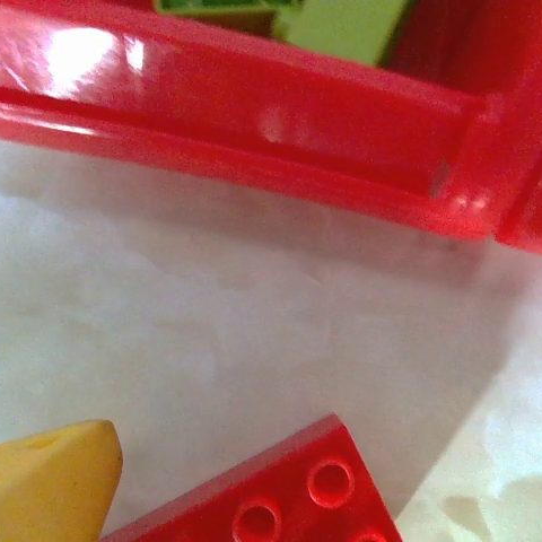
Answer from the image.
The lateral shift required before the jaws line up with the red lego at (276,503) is 1.3 centimetres to the left.
